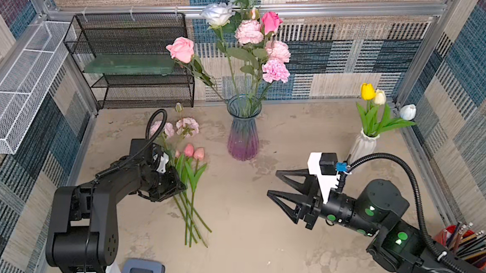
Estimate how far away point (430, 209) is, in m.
0.967
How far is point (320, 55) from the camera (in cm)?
112.6
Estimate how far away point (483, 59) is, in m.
0.849
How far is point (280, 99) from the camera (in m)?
1.271
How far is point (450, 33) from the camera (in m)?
0.978
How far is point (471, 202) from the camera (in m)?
0.909
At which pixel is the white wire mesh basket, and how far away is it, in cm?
(38, 57), 88.2 cm
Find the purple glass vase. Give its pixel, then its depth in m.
(244, 109), 0.955 m
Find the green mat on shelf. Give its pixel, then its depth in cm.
(108, 63), 99.5 cm
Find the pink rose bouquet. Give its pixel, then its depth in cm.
(247, 58), 87.2 cm
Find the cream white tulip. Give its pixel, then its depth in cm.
(380, 97), 83.1 cm
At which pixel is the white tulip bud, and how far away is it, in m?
(408, 111), 0.783 m
